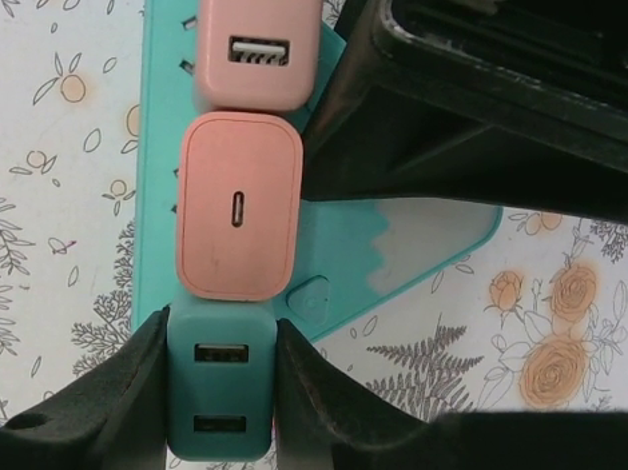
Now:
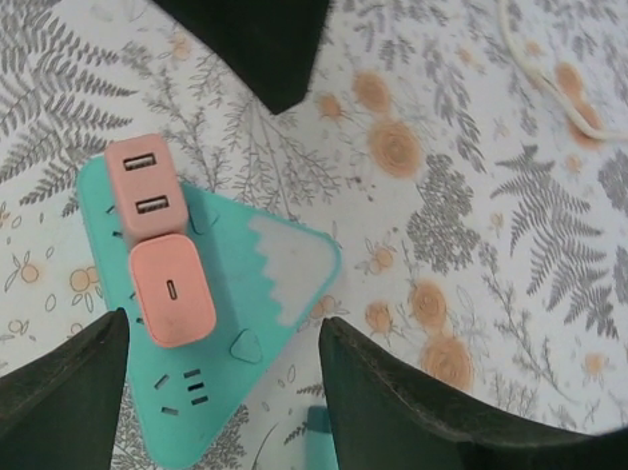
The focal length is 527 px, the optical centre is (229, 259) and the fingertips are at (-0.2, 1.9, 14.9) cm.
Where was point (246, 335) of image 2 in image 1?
[318, 286]
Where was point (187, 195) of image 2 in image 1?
[325, 47]
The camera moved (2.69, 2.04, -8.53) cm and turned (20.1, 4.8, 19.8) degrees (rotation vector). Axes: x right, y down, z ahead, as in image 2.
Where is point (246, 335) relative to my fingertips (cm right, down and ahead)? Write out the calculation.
Match in image 1: (318, 286)
Lens distortion: small
Without the rotation = (318, 286) rotated by (-20.1, -4.8, -19.8) degrees = (316, 450)
Shift in y = 450 − 335 = 115 px
Pixels from centre = 450 − 259 = 191 px
Depth = (focal length × move down − pixels from centre × move ahead) / shift = (527 × 2.04 − 191 × (-8.53)) / 115 = (1075.08 − (-1629.23)) / 115 = 2704.31 / 115 = 23.5 cm
Right of the camera = (x − centre x) × depth / focal length = (246 − 229) × 23.5 / 527 = 0.8 cm
Down from the camera = (y − centre y) × depth / focal length = (335 − 259) × 23.5 / 527 = 3.4 cm
From the fingertips = (right, down, depth) − fingertips = (0.8, 3.4, 23.5) − (-0.2, 1.9, 14.9) = (1.0, 1.5, 8.6) cm
Between the fingers? no
